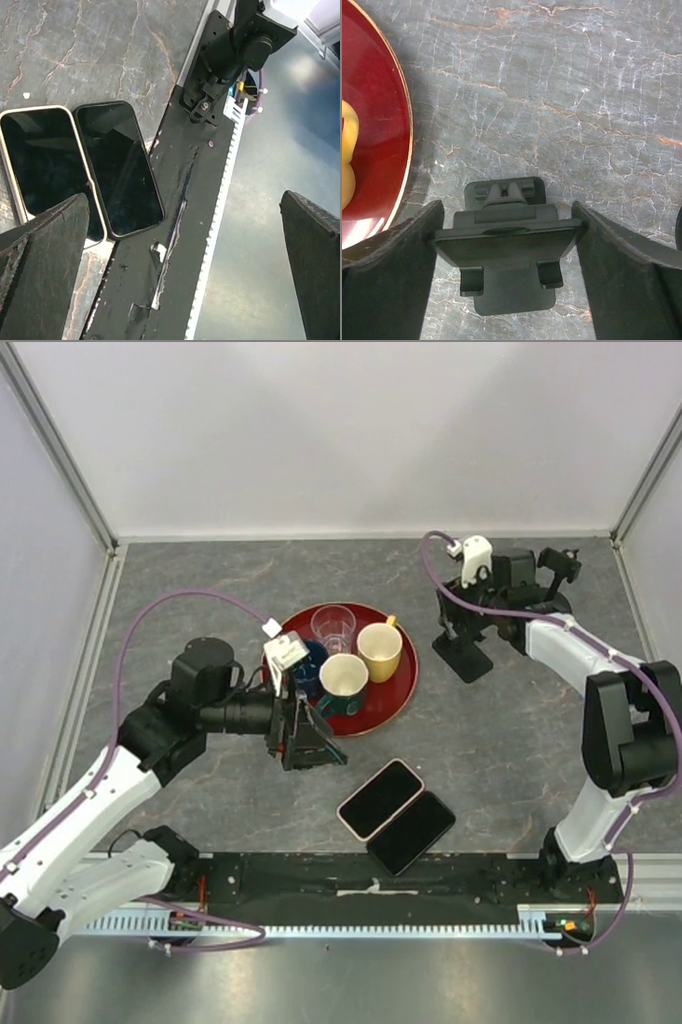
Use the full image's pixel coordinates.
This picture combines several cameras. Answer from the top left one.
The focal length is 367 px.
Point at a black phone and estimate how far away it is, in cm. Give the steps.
Pixel: (117, 165)
Opposite edges: (102, 102), (138, 230)
Apparent size = √((138 - 102)² + (230 - 102)²) = 133 px
Real size ≈ 14.7 cm
Depth = focal length · real size / apparent size = 367 · 14.7 / 133 = 40.6 cm
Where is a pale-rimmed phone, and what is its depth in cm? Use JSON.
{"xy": [45, 165], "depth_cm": 35.0}
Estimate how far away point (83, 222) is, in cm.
14.3
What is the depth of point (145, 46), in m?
0.485
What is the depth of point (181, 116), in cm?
49.1
